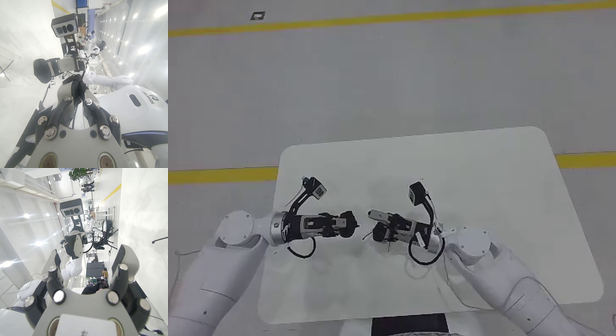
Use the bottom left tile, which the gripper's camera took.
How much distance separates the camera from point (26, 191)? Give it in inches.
approximately 162.3 inches
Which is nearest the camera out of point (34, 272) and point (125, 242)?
point (125, 242)
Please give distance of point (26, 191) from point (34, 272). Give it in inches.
approximately 193.9 inches
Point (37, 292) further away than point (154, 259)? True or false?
false
